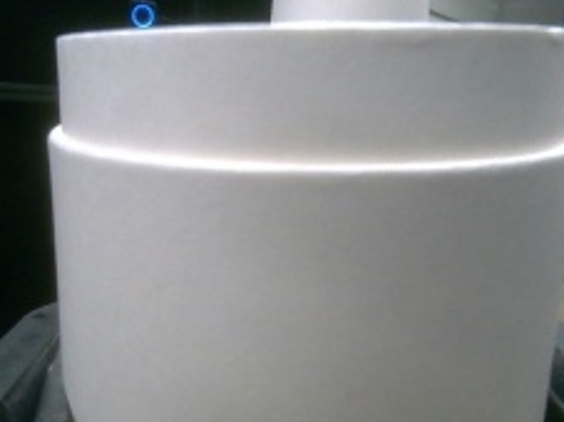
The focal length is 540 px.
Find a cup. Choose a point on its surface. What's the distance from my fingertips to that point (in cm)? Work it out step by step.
Where the fingertips would meet: at (275, 324), depth: about 11.2 cm
Cup: at (316, 318), depth: about 5.0 cm
Forward = object depth - fingertip depth = 5.0 - 11.2 = -6.2 cm
Right of the fingertips: about -0.1 cm
Down from the fingertips: about -0.4 cm
Total distance = sqrt(forward^2 + right^2 + down^2) = sqrt((-6.2)^2 + (-0.1)^2 + (-0.4)^2) = 6.2 cm
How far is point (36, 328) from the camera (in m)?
0.089
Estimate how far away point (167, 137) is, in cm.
5.1
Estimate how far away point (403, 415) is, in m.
0.054
